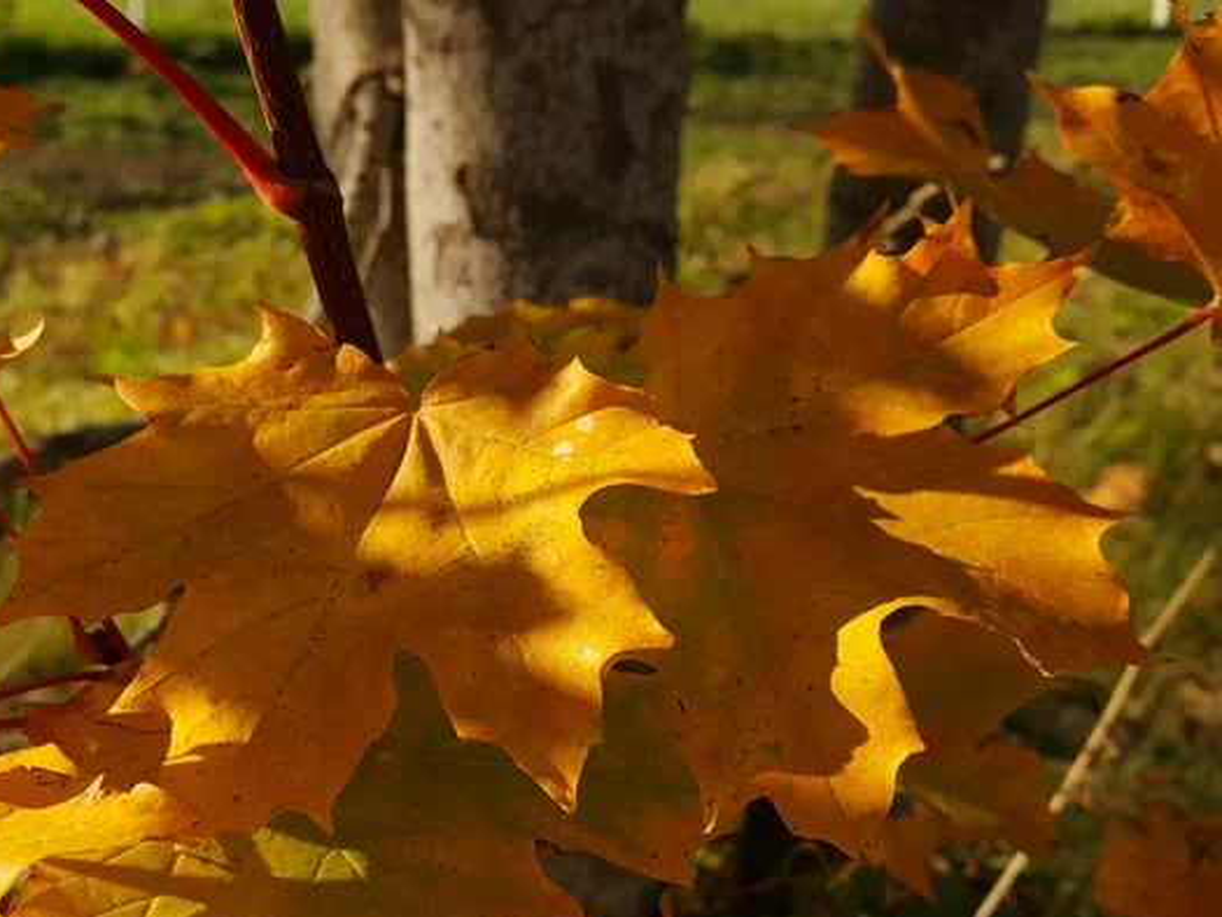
Q: what length is the maple leaf at [357, 556]
[cm] A rough figure will do. Number only.
A: 13
Q: What is the true 3D distance from the leaf stem at [17, 442] to the maple leaf at [357, 556] in cm? A rough figure will do. Number only.
A: 11
Q: How far is the leaf stem at [17, 442] from me, looking through this camera in cm? A rough figure will do. Number only.
A: 43
Q: In this picture, how far from the camera is the maple leaf at [357, 556] in cm? A rough figure will do. Number only.
A: 36
